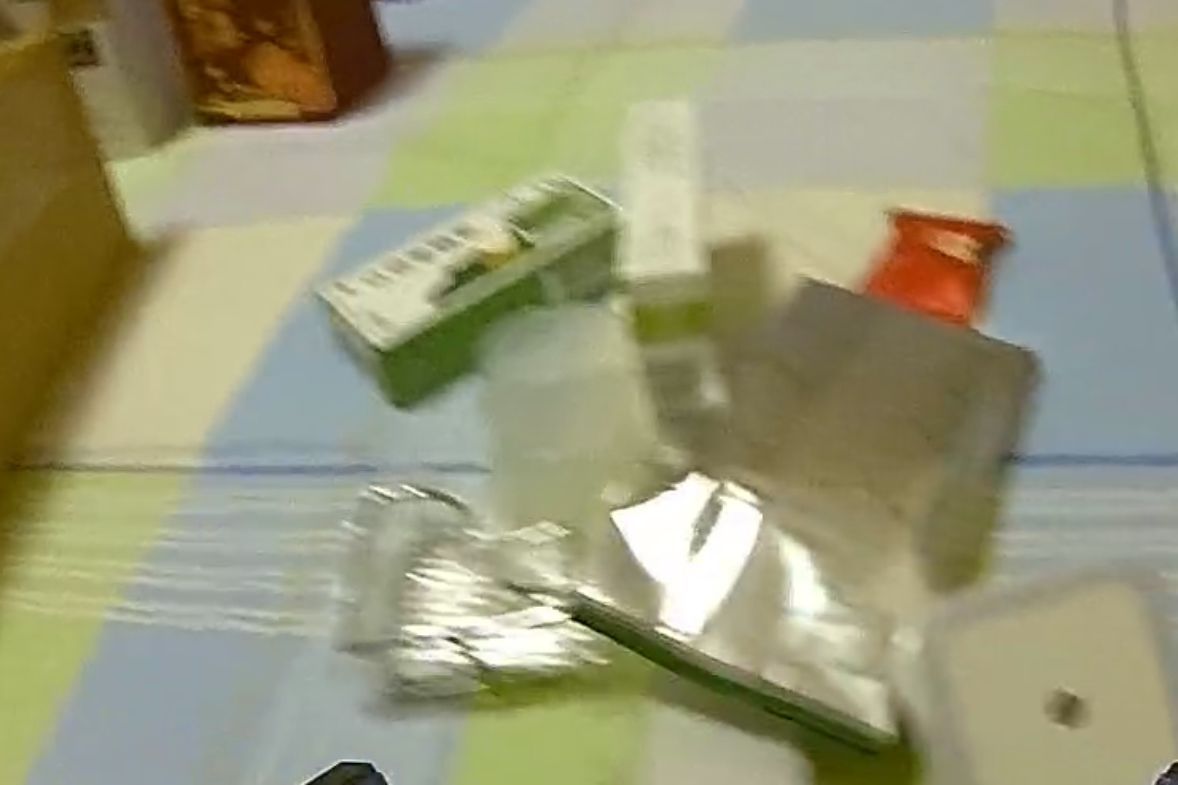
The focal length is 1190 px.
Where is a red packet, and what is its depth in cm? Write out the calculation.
Pixel: (935, 263)
Edges: (889, 243), (985, 277)
Size in pixels = √((985 − 889)² + (277 − 243)²) = 102 px
Actual size ≈ 4.0 cm
Distance from the camera = focal length × actual size / size in pixels = 1190 × 4.0 / 102 = 46.7 cm
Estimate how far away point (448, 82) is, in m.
0.636
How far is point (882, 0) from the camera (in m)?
0.662
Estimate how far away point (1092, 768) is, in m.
0.256
